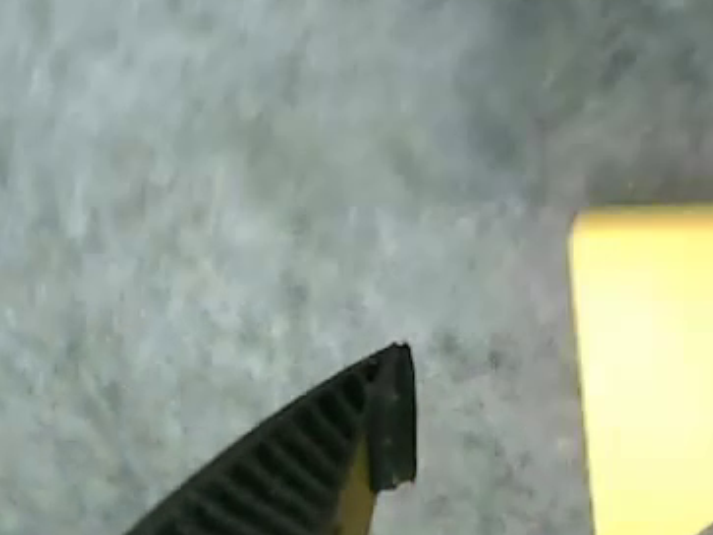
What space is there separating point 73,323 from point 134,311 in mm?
17

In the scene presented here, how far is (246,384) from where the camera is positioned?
0.19 meters

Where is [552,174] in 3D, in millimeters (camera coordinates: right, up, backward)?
(32, 15, -143)

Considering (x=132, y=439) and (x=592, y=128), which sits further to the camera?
(x=132, y=439)

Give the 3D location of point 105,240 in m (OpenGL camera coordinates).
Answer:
(-0.051, 0.006, -0.191)

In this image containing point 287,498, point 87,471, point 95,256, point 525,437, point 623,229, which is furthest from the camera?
point 87,471

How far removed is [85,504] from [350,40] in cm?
13.0

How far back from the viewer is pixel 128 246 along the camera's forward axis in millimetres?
189

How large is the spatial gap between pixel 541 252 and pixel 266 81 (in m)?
0.06

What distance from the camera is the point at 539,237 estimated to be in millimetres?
148

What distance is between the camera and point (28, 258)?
0.662 ft

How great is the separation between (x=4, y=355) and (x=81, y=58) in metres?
0.07

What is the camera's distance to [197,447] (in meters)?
0.20

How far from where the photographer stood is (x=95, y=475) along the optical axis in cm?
21.5

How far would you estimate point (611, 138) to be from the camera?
0.14 metres

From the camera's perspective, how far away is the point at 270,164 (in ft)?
0.55

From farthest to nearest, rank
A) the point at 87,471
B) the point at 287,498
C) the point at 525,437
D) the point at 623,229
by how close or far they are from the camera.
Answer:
the point at 87,471 > the point at 525,437 > the point at 623,229 > the point at 287,498

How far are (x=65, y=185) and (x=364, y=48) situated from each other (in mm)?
75

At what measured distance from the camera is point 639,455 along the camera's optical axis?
147mm

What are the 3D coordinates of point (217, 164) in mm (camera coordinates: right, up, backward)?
(-26, 20, -173)

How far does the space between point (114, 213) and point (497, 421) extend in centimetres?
8.7

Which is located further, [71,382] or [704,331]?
[71,382]

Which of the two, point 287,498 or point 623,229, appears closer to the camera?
point 287,498
